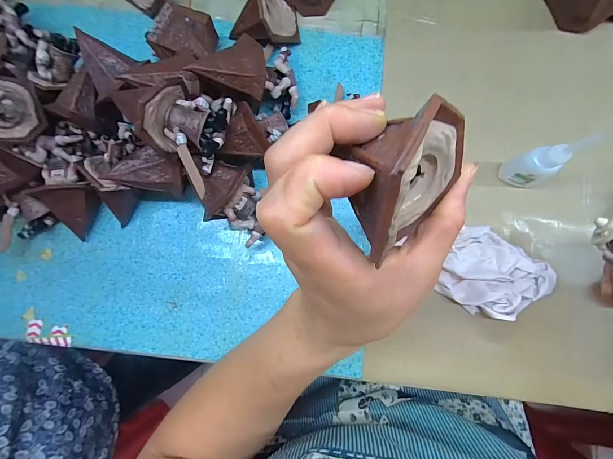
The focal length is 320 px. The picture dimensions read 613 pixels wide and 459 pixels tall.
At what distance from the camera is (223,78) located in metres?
0.279

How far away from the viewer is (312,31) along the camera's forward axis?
0.353 m

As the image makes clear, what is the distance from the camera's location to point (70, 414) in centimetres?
45.1

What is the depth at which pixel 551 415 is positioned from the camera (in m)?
0.825

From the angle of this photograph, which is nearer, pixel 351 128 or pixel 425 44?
pixel 351 128

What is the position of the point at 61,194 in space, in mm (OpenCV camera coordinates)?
(-235, -33, 304)

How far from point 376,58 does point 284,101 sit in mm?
113

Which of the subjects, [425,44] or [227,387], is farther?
[425,44]

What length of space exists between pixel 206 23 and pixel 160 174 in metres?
0.167

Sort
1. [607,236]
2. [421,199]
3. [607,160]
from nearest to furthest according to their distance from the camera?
[421,199]
[607,236]
[607,160]

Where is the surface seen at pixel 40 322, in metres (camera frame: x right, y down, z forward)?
(-0.285, 0.100, 0.340)

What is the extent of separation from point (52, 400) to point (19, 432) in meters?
0.053

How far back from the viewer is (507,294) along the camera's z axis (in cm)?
27.7

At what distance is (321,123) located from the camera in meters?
0.119

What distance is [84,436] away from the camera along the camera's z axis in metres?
0.451

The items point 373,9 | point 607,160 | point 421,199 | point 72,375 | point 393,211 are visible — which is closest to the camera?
point 393,211

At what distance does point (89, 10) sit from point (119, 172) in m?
0.257

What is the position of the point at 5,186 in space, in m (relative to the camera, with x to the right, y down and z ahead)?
(-0.291, -0.041, 0.306)

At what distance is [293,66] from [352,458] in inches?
14.23

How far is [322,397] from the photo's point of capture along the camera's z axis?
15.13 inches

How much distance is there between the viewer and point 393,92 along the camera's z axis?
1.088ft

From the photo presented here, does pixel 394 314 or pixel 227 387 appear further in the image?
pixel 227 387

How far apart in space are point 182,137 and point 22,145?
171 mm
